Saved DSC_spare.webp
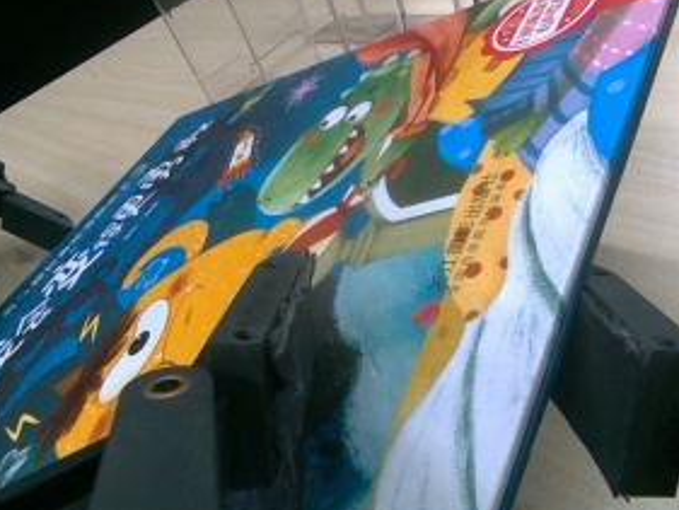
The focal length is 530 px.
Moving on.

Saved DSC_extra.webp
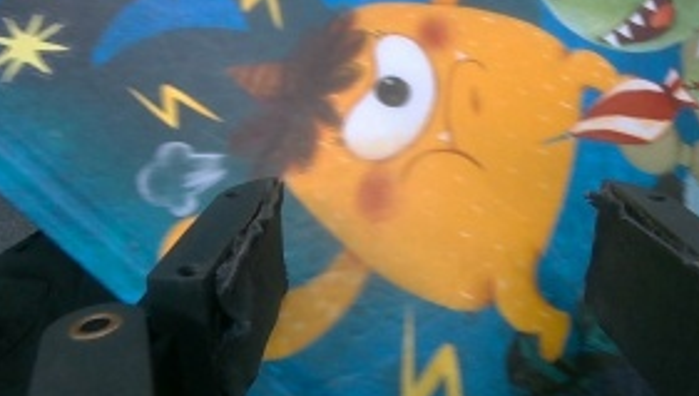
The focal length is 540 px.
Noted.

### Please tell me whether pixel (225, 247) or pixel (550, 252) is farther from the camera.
Pixel (550, 252) is more distant.

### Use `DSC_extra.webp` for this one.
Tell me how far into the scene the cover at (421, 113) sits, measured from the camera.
The camera is 129mm from the cover at (421, 113).

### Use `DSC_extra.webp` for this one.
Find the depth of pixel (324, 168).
It's about 121mm away.

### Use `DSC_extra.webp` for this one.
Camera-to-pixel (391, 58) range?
Depth: 133mm.

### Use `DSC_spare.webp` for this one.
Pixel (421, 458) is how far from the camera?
Somewhere near 74mm.

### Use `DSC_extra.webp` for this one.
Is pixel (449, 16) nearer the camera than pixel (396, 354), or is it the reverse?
It's pixel (396, 354).

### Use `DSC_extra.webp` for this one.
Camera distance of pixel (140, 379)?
Roughly 55mm from the viewpoint.

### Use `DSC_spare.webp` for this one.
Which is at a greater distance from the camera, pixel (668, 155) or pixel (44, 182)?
Pixel (44, 182) is farther.

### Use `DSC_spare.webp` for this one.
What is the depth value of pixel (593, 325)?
Roughly 77mm.

